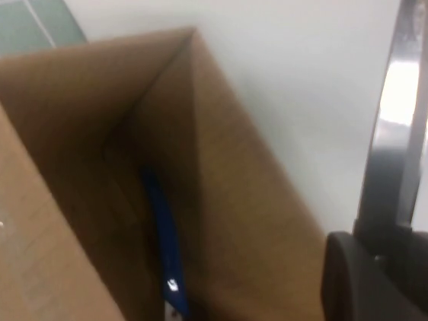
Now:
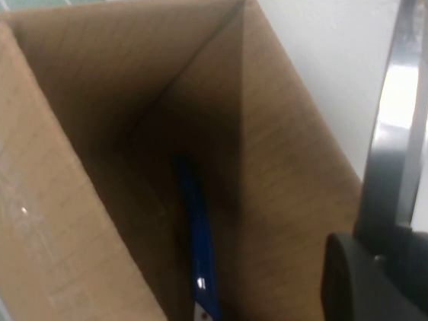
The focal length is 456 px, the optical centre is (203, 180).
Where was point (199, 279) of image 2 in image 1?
[169, 279]
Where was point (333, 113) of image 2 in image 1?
[289, 125]
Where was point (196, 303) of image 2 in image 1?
[166, 302]
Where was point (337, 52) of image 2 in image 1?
[290, 70]
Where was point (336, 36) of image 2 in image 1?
[288, 56]
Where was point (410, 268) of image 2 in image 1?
on the gripper
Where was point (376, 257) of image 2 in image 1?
on the gripper
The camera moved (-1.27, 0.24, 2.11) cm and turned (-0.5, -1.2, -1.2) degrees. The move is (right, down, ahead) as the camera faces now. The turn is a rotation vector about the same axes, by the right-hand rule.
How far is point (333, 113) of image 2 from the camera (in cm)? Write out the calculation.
Same point in image 1: (289, 125)
Lens distortion: small
Without the rotation = (289, 125) rotated by (0.5, 1.2, 1.2) degrees = (300, 123)
Parallax in x = 300 - 333 = -33 px
Pixels from centre = 300 - 203 = 97 px
Depth = (focal length × move right - pixels from centre × move ahead) / parallax = (456 × (-1.27) - 97 × 2.11) / (-33) = (-579.12 - 204.67) / (-33) = -783.79 / (-33) = 23.8 cm
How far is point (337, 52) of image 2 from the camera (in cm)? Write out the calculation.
Same point in image 1: (290, 70)
Lens distortion: small
Without the rotation = (290, 70) rotated by (0.5, 1.2, 1.2) degrees = (302, 67)
Parallax in x = 302 - 337 = -35 px
Pixels from centre = 302 - 203 = 99 px
Depth = (focal length × move right - pixels from centre × move ahead) / parallax = (456 × (-1.27) - 99 × 2.11) / (-35) = (-579.12 - 208.89) / (-35) = -788.01 / (-35) = 22.5 cm
